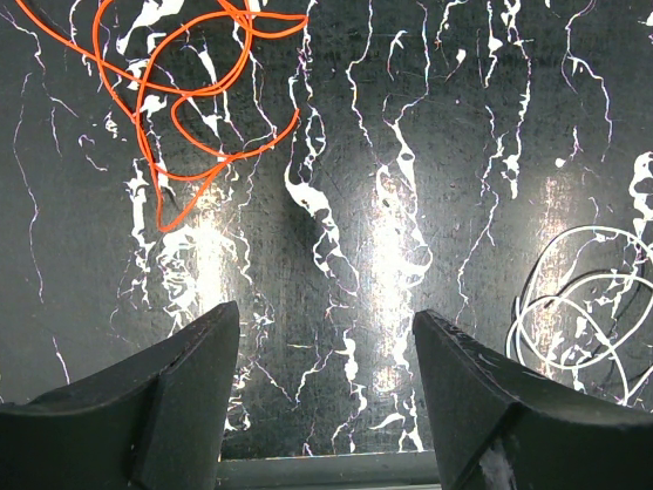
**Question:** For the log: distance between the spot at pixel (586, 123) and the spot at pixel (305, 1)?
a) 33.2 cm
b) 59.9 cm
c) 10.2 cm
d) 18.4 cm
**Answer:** d

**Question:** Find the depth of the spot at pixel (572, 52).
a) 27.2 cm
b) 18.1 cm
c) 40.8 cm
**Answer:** a

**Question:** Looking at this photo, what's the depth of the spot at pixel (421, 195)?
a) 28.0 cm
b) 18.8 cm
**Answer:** a

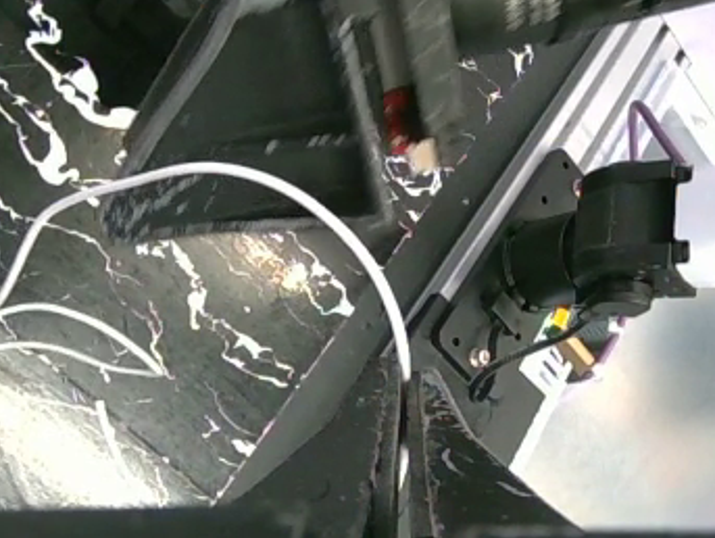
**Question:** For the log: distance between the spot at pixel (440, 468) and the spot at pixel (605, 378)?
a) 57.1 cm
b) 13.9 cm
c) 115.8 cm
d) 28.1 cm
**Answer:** a

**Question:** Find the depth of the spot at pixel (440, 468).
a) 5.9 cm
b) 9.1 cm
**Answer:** b

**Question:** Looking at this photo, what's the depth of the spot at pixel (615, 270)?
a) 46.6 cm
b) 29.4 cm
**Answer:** a

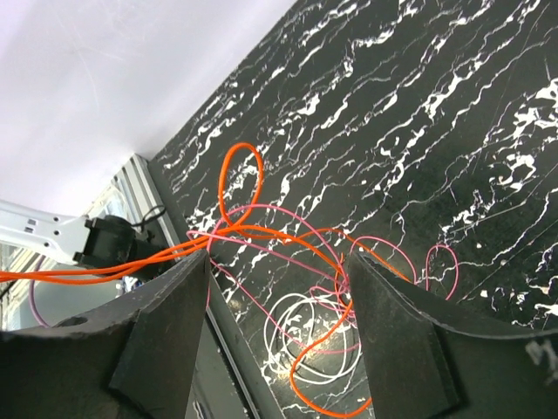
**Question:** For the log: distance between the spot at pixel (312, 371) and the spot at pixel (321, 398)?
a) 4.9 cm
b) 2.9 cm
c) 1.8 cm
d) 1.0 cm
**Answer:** b

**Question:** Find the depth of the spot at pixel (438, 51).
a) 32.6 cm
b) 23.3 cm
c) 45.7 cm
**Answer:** c

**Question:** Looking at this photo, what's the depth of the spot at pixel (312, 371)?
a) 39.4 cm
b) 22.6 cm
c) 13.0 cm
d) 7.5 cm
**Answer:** a

